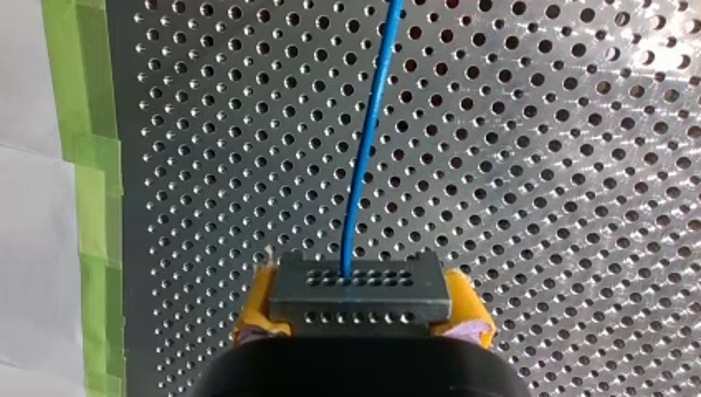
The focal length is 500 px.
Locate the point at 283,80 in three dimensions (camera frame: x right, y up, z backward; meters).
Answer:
(-0.048, 0.091, -0.343)

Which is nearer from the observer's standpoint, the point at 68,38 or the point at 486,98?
the point at 486,98

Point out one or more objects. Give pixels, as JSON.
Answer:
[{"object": "rigid connector", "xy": [361, 290]}]

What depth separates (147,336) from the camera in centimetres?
45.0

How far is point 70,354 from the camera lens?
18.86 inches

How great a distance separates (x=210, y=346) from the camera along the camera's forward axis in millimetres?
441

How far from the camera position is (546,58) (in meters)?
0.310

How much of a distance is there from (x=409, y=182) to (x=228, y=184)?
13.7 centimetres

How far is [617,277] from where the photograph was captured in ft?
1.160

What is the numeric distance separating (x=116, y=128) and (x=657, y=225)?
0.392 metres

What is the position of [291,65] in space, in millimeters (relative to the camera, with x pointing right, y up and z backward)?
(-41, 100, -338)

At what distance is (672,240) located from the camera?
337 millimetres

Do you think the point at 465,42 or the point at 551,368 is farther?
the point at 551,368

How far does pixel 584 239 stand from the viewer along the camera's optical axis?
0.348 meters

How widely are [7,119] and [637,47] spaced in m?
0.453

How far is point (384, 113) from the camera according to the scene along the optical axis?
13.32 inches

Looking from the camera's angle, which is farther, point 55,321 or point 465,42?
point 55,321

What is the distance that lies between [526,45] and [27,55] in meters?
0.354
